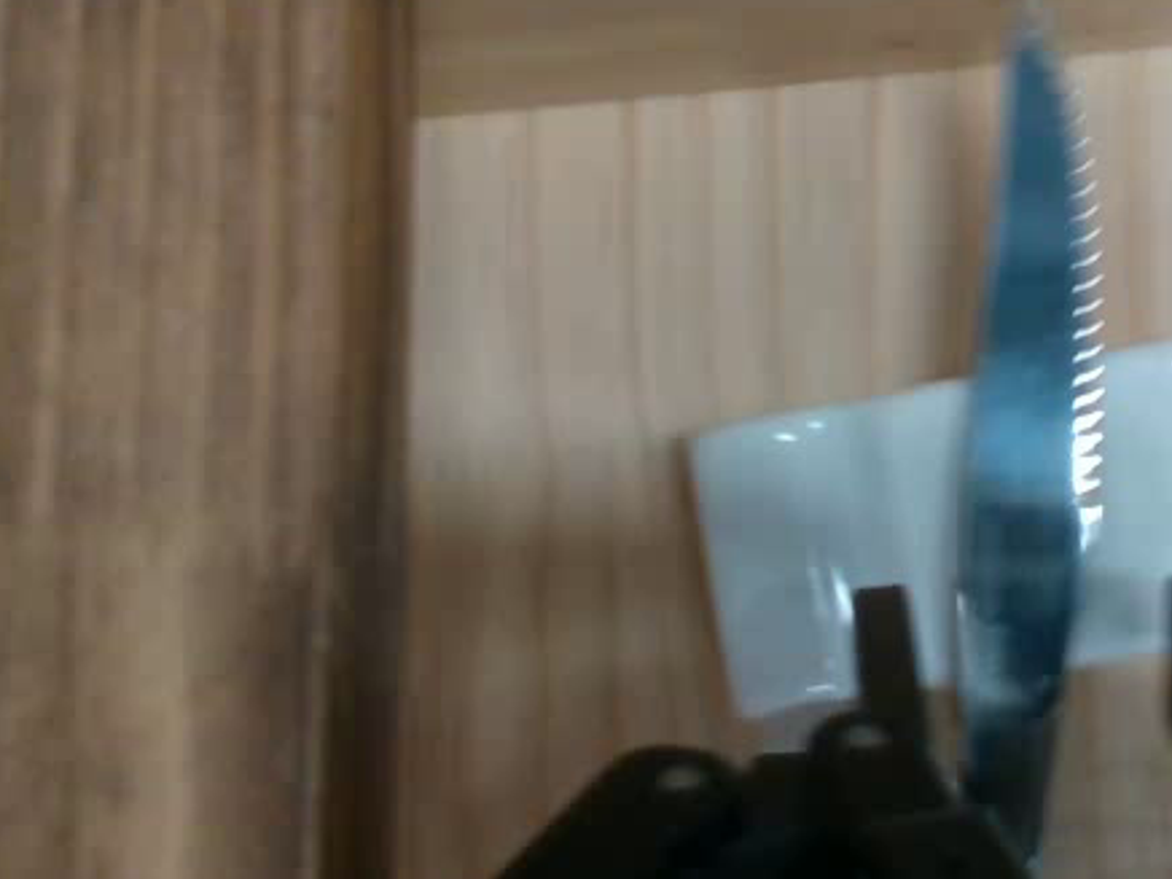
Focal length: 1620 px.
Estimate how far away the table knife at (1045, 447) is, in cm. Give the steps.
Real size ≈ 1.9 cm
Edges: (964, 446), (1098, 449)
Apparent size = √((1098 - 964)² + (449 - 446)²) = 134 px
Distance from the camera = focal length · real size / apparent size = 1620 · 1.9 / 134 = 23.0 cm
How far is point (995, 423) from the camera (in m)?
0.232
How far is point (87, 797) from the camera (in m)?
0.154
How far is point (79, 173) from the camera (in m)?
0.164
